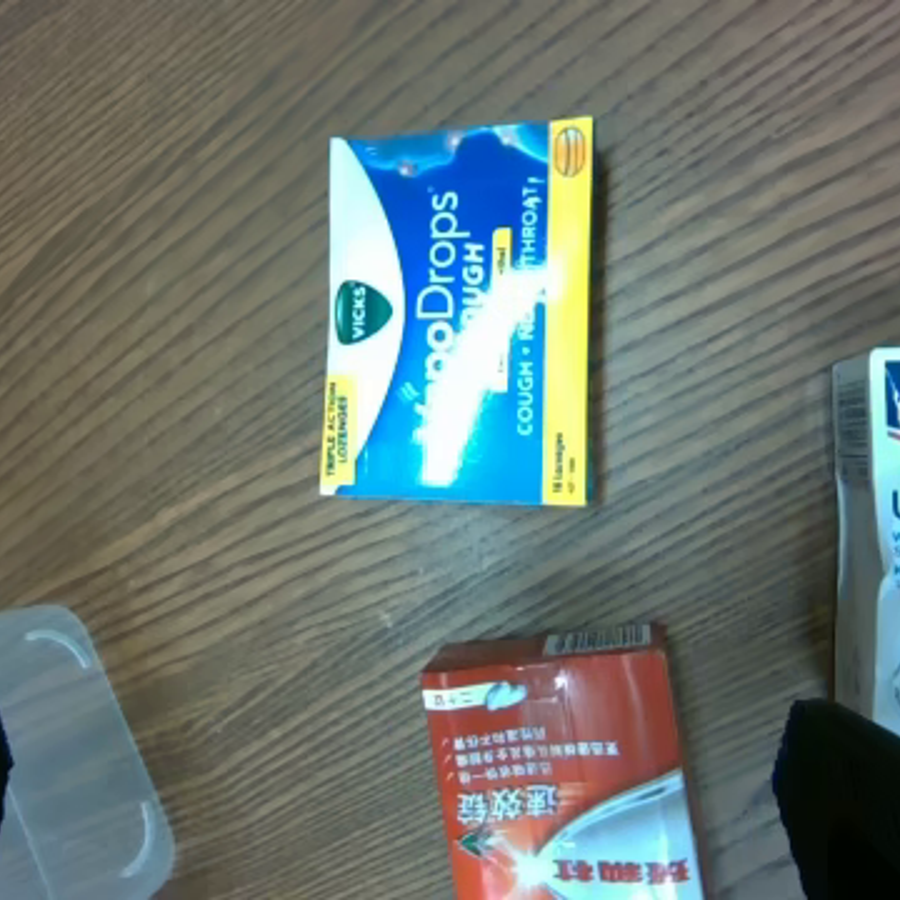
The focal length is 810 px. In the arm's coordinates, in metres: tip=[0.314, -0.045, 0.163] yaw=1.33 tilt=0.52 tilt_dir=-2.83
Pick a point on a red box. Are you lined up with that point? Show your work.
Red box: pixel (551, 711)
Where the gripper would land: (537, 560)
Offset right in the picture ≈ 0.007 m
Offset up in the picture ≈ -0.037 m
Picture right, in the arm's axes = (cos(yaw), sin(yaw)) = (cos(1.33), sin(1.33)) = (0.238, 0.971)
Picture up, in the arm's axes = (-sin(yaw), cos(yaw)) = (-0.971, 0.238)
Move = offset right × picture right + offset up × picture up = 0.007 × (0.238, 0.971) + (-0.037) × (-0.971, 0.238) = (0.038, -0.002) m
Target = tip + move = (0.314, -0.045) + (0.038, -0.002) = (0.352, -0.047) m
Length of the move = √(0.038² + (-0.002)²) = 0.038 m
Lined up (within 0.02 m)? 0.038 ≥ 0.02, so no
